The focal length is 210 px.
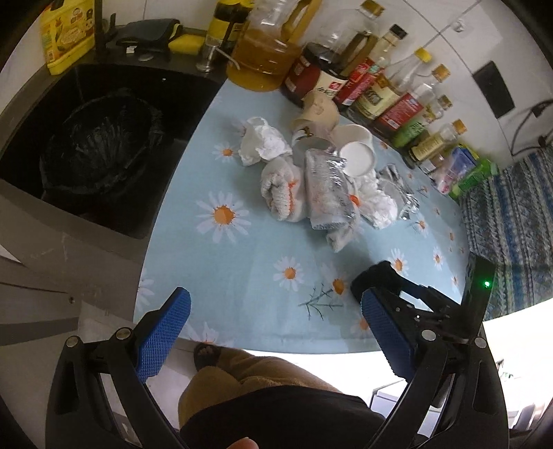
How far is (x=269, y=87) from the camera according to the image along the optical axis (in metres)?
0.325

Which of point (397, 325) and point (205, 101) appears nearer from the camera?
point (397, 325)

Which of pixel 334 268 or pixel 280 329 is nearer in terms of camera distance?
pixel 280 329

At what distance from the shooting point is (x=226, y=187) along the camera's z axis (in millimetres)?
251

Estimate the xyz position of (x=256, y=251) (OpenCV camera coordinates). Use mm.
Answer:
(-24, 24, 242)

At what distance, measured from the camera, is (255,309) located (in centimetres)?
22.1

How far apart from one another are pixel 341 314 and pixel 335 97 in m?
0.408

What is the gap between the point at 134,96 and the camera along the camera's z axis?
0.952ft

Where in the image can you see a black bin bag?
[100, 148]

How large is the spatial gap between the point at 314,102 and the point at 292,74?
8.9 cm

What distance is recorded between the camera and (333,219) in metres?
0.215

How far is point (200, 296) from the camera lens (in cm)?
20.4

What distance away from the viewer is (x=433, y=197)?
19.12 inches

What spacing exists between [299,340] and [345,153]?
241mm

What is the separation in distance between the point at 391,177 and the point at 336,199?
19.0cm

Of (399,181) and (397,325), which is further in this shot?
(399,181)

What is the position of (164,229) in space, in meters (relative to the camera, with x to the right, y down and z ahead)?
(-0.121, -0.001, 0.206)

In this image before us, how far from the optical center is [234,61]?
26.1 cm
